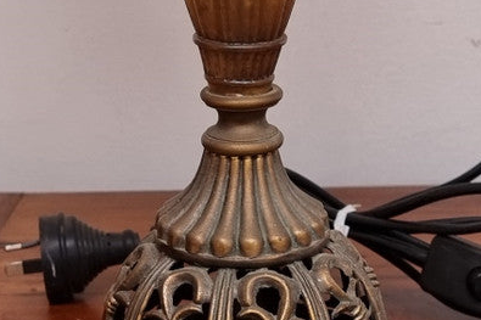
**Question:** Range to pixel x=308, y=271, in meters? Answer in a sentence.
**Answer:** The distance between the lens and pixel x=308, y=271 is 0.836 m.

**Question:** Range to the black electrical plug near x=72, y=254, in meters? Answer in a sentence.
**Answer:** The distance between the lens and the black electrical plug near x=72, y=254 is 0.999 m.

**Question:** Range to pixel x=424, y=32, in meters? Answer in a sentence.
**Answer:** The distance between the lens and pixel x=424, y=32 is 1.200 m.

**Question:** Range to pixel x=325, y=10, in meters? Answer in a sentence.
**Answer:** The distance between the lens and pixel x=325, y=10 is 1.200 m.

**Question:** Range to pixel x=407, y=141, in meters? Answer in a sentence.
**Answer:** The distance between the lens and pixel x=407, y=141 is 1.206 m.

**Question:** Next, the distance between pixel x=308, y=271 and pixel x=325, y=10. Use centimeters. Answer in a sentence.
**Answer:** Pixel x=325, y=10 lies at a distance from pixel x=308, y=271 of about 37.3 cm.

